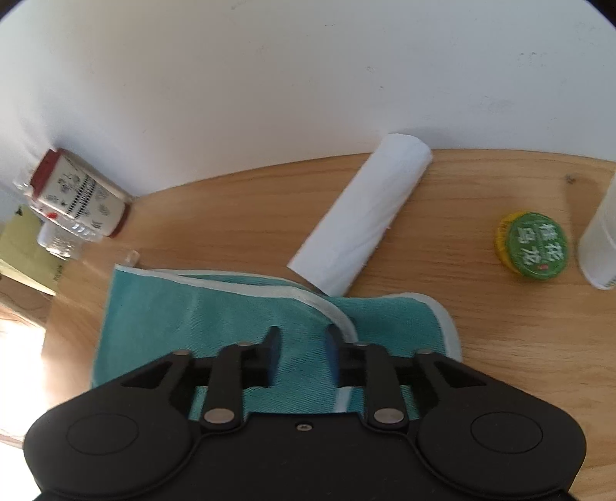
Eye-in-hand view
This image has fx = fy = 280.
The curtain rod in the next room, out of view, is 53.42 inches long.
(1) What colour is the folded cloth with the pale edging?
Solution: Teal with pale trim
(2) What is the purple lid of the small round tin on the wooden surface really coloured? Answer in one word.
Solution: Green
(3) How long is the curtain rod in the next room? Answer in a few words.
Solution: 53.42 inches
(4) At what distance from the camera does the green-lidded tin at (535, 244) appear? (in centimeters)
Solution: Approximately 11.4 cm
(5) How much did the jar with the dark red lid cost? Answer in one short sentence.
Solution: The photo can't tell me what the jar cost.
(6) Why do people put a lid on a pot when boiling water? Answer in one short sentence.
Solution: A lid keeps heat in, so the water boils sooner.
